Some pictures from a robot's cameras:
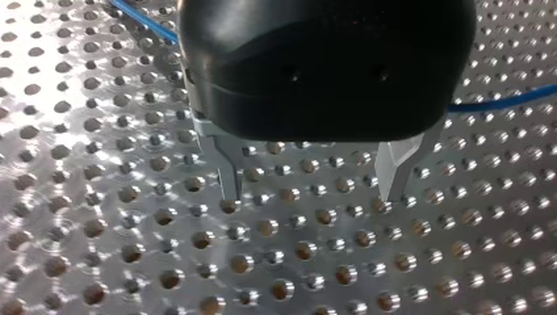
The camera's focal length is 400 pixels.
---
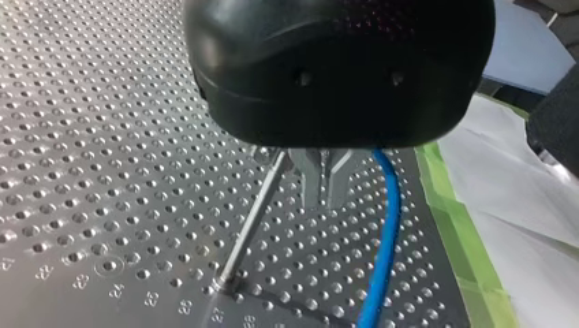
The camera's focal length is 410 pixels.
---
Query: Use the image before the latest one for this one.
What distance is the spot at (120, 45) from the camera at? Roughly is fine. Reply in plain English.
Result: Measured from the camera, the spot at (120, 45) is 229 millimetres away.
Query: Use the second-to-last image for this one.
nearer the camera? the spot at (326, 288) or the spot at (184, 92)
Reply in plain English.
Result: The nearer to the camera, of the spot at (326, 288) and the spot at (184, 92), is the spot at (326, 288).
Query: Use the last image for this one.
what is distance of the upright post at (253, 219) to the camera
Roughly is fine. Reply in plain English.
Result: The estimated depth of the upright post at (253, 219) from the camera is 233 millimetres.
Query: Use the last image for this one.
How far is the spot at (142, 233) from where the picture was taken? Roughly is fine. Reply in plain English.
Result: The spot at (142, 233) sits 277 millimetres from the camera.
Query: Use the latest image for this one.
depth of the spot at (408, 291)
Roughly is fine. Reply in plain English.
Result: The distance from the camera to the spot at (408, 291) comes out to 326 millimetres.
